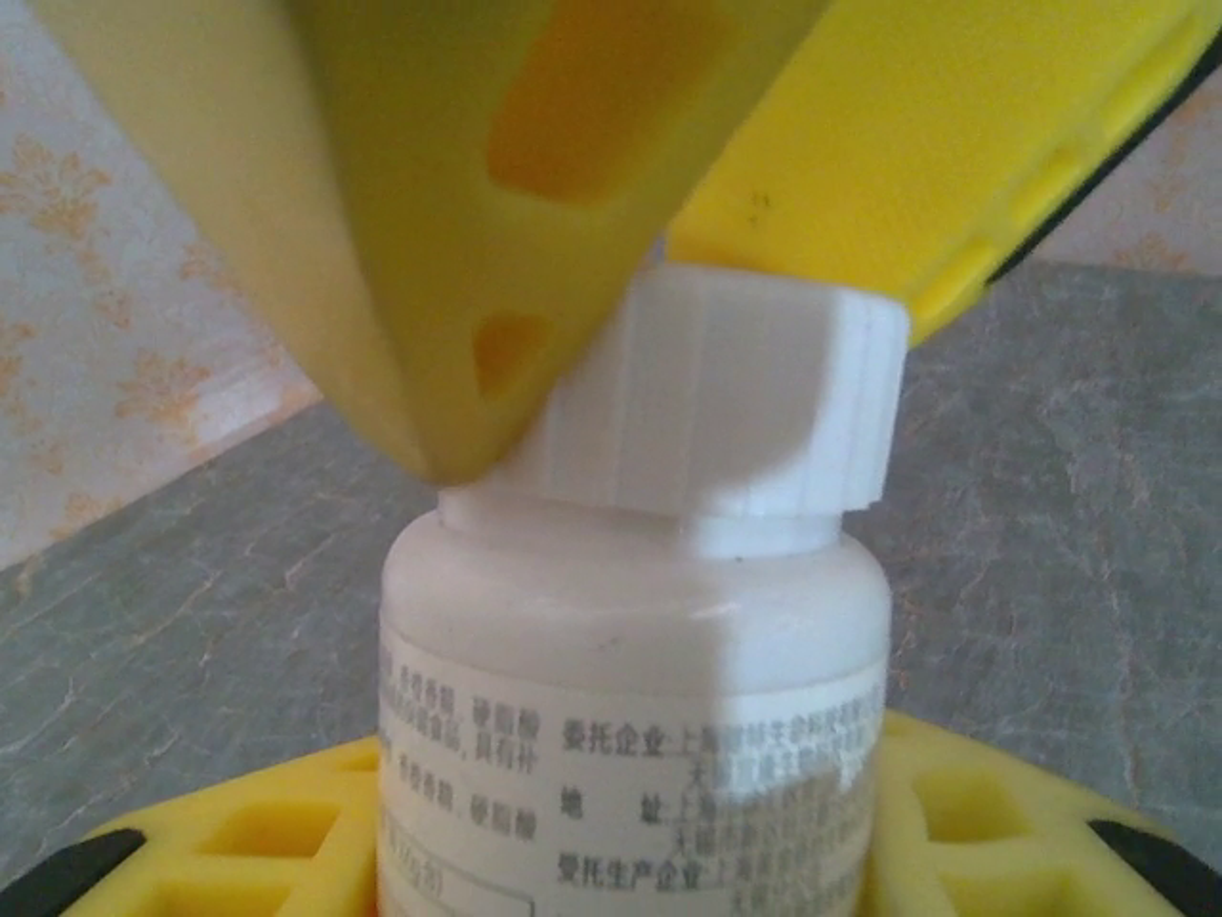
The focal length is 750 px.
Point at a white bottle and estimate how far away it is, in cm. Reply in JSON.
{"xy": [631, 650], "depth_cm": 5.0}
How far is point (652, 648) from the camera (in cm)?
5.0
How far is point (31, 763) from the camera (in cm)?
28.1
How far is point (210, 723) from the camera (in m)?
0.283
